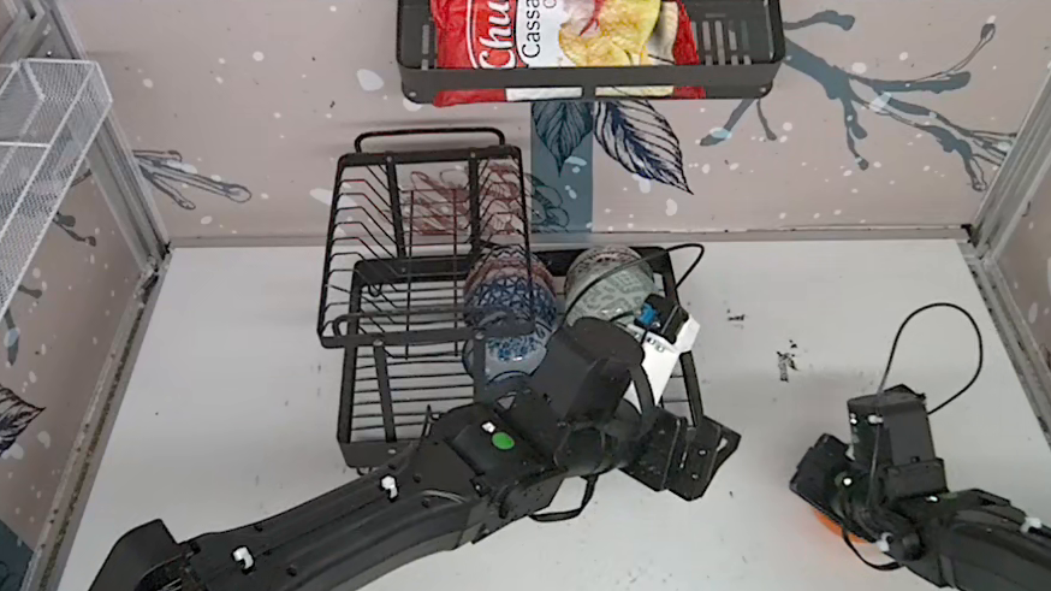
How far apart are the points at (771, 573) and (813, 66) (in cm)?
62.0
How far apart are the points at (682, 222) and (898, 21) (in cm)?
38.1
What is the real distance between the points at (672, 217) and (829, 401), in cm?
35.6
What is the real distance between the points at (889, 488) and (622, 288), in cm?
46.5
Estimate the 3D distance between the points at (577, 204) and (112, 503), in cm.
71.3
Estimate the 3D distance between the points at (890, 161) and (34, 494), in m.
1.170
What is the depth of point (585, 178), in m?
1.226
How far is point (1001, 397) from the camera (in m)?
1.088
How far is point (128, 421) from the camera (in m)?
1.063
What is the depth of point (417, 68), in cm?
96.1
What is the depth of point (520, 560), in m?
0.935
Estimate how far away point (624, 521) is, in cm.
96.3
